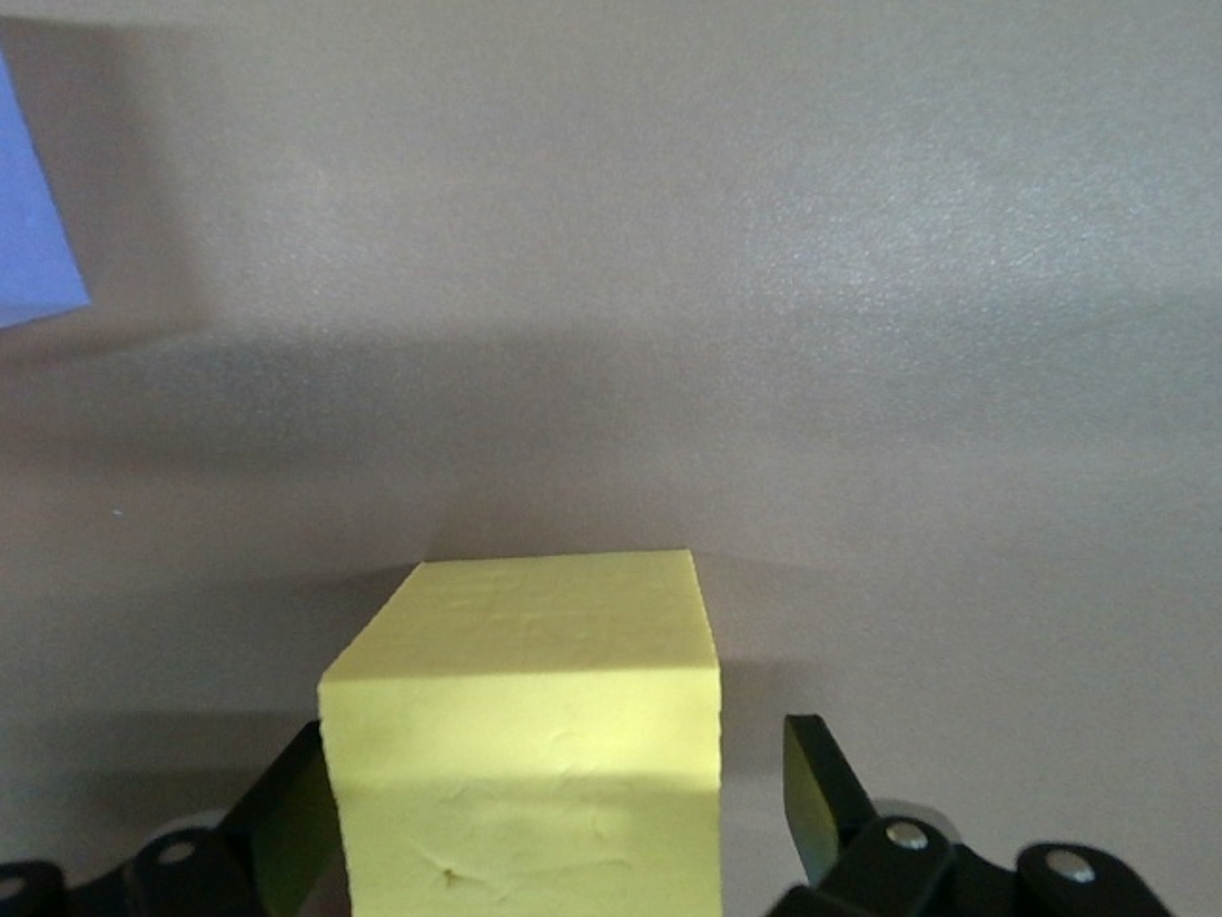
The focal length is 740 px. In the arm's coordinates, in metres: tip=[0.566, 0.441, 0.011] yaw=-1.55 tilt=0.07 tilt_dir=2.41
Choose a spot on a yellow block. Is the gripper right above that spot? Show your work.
Yellow block: pixel (526, 747)
Where the gripper would land: (566, 730)
Gap right in the picture ~ 0.000 m
Gap up in the picture ~ 0.025 m, after correcting for the viewing angle (in raw pixels, the point is below the landing spot)
Picture right, in the arm's axes = (cos(yaw), sin(yaw)) = (cos(-1.55), sin(-1.55)) = (0.021, -1.000)
Picture up, in the arm's axes = (-sin(yaw), cos(yaw)) = (1.000, 0.021)
Move = gap right * picture right + gap up * picture up = 0.000 * (0.021, -1.000) + 0.025 * (1.000, 0.021) = (0.025, 0.001) m
New position = tip + move = (0.566, 0.441) + (0.025, 0.001) = (0.591, 0.442) m
Distance to move = sqrt(0.025**2 + 0.001**2) = 0.025 m
Lined up (within 0.02 m)? 0.025 >= 0.02, so no
